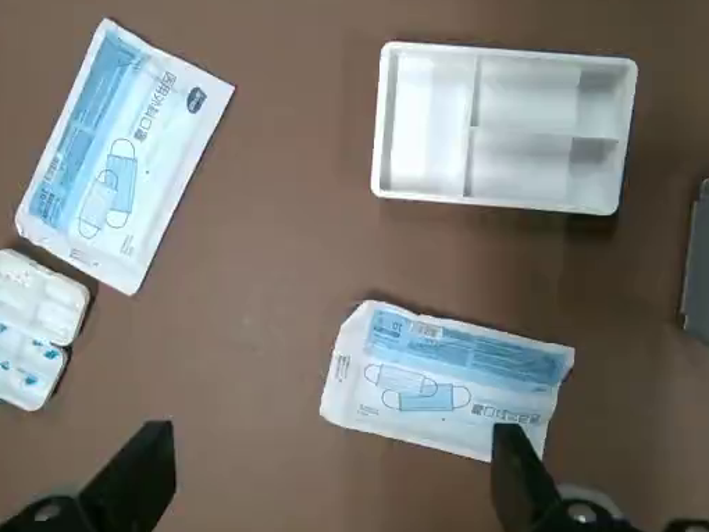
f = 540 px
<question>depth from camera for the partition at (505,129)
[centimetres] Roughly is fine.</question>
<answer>53 cm.</answer>
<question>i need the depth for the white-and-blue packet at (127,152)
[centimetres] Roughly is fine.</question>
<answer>56 cm.</answer>
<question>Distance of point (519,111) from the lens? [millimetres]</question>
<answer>526 mm.</answer>
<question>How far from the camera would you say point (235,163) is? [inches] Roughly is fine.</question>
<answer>22 in.</answer>
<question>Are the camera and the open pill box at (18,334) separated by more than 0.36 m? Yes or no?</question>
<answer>Yes.</answer>
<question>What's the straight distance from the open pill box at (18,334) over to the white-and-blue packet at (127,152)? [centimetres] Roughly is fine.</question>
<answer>24 cm.</answer>
